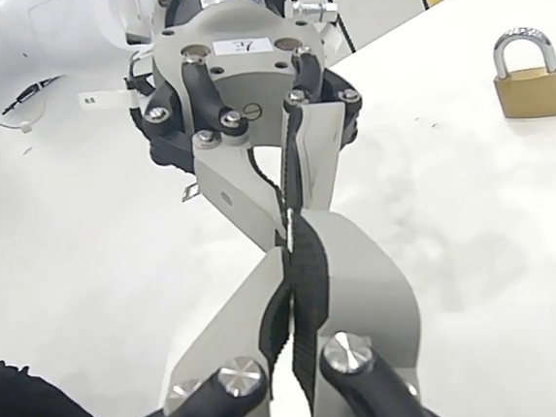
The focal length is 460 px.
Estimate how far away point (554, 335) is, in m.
0.21
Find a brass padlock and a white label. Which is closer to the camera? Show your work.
Brass padlock: at (534, 90), depth: about 30.8 cm
White label: at (223, 48), depth: about 20.1 cm
Depths: 20.1 < 30.8
Answer: white label
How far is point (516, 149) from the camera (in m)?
0.31
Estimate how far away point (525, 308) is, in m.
0.23
